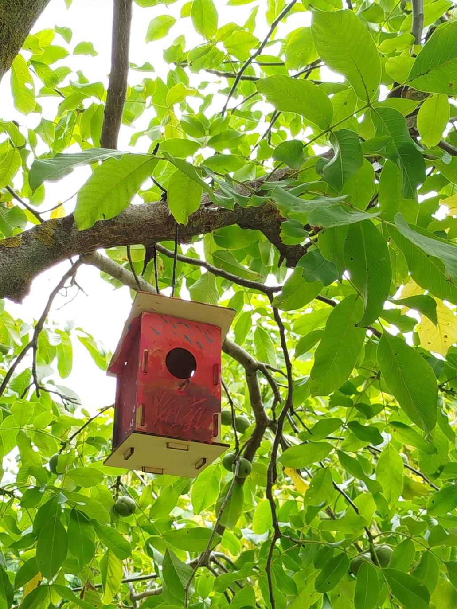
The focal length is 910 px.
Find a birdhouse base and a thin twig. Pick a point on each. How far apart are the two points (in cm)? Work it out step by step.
Birdhouse base: pixel (164, 454), depth ≈ 104.7 cm
Thin twig: pixel (220, 272), depth ≈ 118.0 cm
Gap across the image ≈ 22.4 cm
Depth gap = 118.0 - 104.7 = 13.3 cm
Distance = √(gap across the image² + depth gap²) = √(22.4² + 13.3²) = 26.1 cm
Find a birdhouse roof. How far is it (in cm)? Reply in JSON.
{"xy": [172, 311], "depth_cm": 104.3}
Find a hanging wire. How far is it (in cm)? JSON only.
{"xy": [175, 260], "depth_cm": 101.4}
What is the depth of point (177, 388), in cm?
101.6
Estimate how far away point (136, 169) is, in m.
0.88
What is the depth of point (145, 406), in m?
0.99
